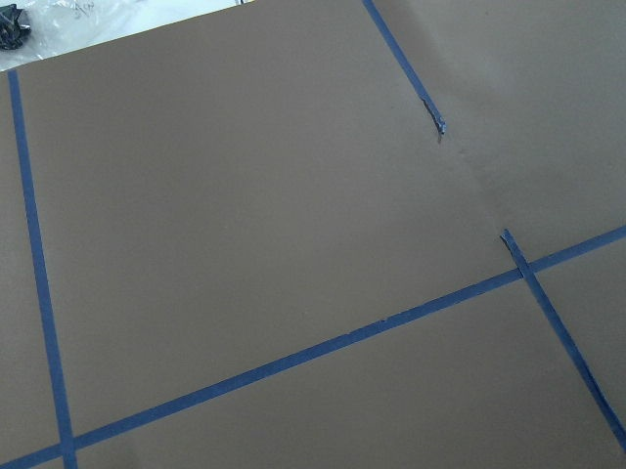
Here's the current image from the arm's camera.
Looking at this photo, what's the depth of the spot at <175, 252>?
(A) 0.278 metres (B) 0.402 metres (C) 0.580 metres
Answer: (B)
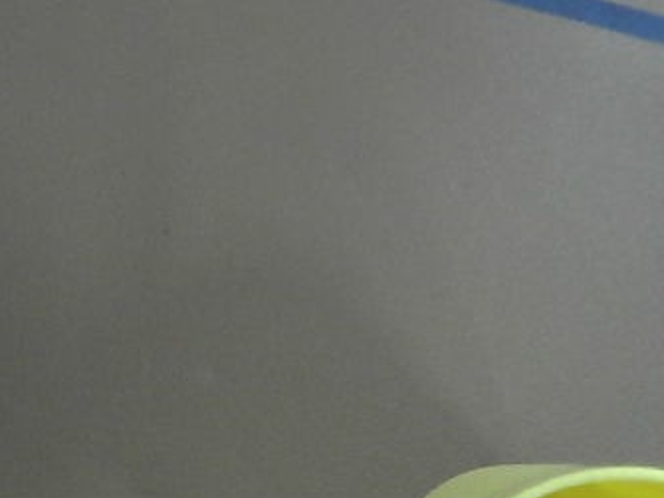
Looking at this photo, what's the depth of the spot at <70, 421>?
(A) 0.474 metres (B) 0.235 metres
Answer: (B)
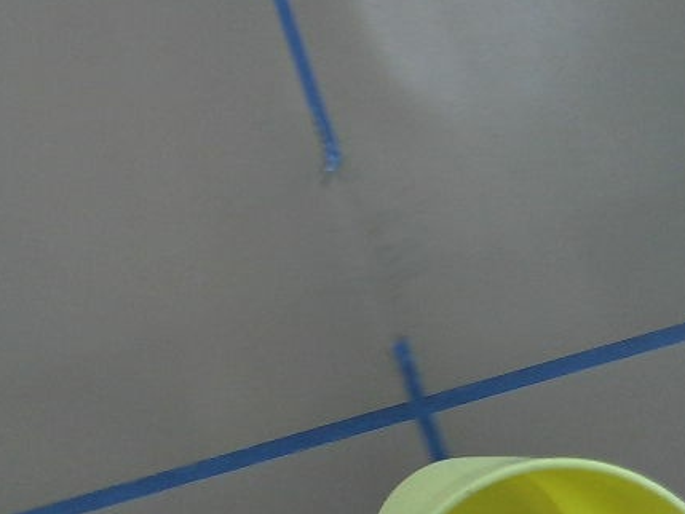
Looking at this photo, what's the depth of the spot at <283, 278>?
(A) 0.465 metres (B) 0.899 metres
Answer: (A)
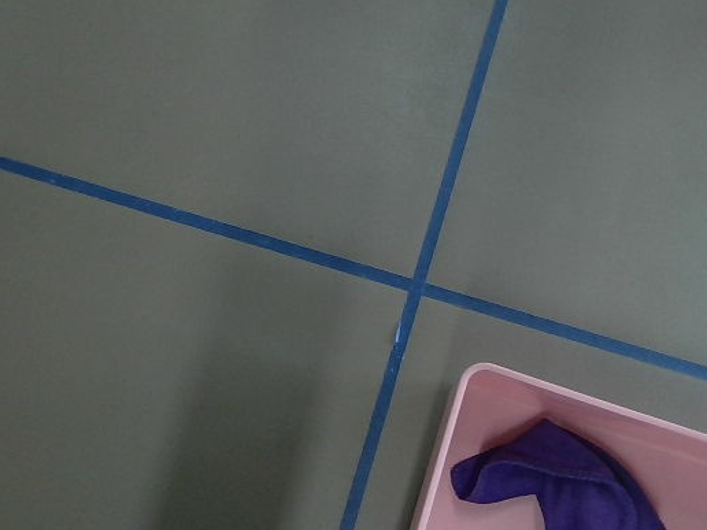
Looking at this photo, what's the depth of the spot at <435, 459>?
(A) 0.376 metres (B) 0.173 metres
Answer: (A)
